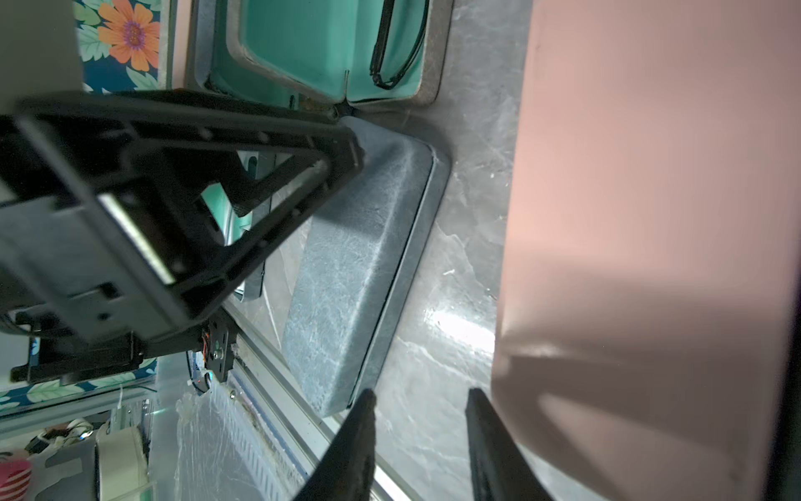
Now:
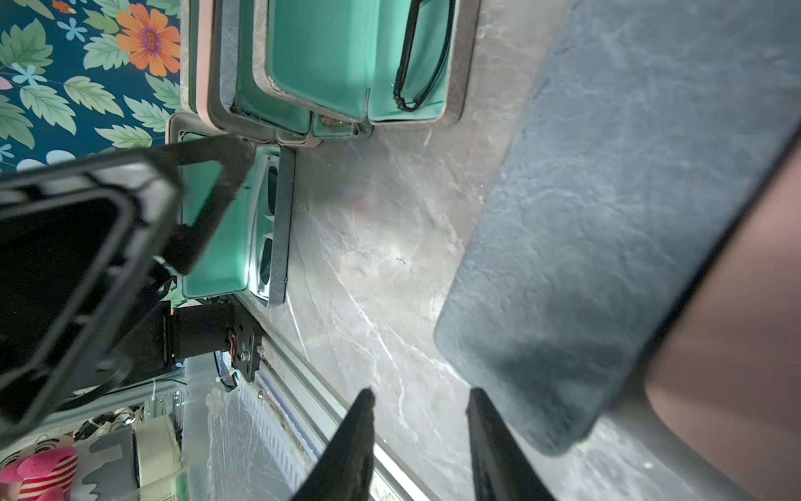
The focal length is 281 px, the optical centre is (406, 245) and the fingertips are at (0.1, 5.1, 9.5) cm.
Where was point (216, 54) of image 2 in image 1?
[193, 30]
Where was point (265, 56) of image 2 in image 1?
[238, 23]
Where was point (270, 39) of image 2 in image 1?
[243, 7]
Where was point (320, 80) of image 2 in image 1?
[297, 59]
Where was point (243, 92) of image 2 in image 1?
[218, 69]
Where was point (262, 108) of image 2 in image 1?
[239, 88]
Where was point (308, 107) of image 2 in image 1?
[285, 83]
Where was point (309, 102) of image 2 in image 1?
[285, 77]
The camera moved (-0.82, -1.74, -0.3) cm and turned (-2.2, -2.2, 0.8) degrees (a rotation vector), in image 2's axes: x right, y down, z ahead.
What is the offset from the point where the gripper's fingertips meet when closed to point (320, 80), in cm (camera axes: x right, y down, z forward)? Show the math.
In image 1: (297, 59)
Lens distortion: small
With the camera's turn undone = (297, 59) rotated by (2.2, 2.2, -0.8) degrees = (304, 47)
Parallax in y = 47 - 80 = -33 px
Pixels from centre = 47 - 245 = -198 px
Depth = (focal length × move down - pixels from centre × move ahead) / parallax = (281 × (-1.74) - (-198) × (-0.3)) / (-33) = (-488.94 - 59.4) / (-33) = -548.34 / (-33) = 16.6 cm
Right of the camera ≈ -5.2 cm
Down from the camera ≈ -9.1 cm
From the fingertips = (right, down, depth) - fingertips = (-5.2, -9.1, 16.6) - (0.1, 5.1, 9.5) = (-5.3, -14.2, 7.1) cm
Would closing now pinch that exact spot? no
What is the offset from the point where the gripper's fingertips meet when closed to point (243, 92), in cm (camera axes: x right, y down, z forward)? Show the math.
In image 1: (218, 69)
Lens distortion: small
With the camera's turn undone = (218, 69) rotated by (2.2, 2.2, -0.8) degrees = (226, 61)
Parallax in y = 61 - 92 = -31 px
Pixels from centre = 61 - 245 = -184 px
Depth = (focal length × move down - pixels from centre × move ahead) / parallax = (281 × (-1.74) - (-184) × (-0.3)) / (-31) = (-488.94 - 55.2) / (-31) = -544.14 / (-31) = 17.6 cm
Right of the camera ≈ -10.4 cm
Down from the camera ≈ -9.0 cm
From the fingertips = (right, down, depth) - fingertips = (-10.4, -9.0, 17.6) - (0.1, 5.1, 9.5) = (-10.5, -14.1, 8.1) cm
Would closing now pinch that exact spot? no
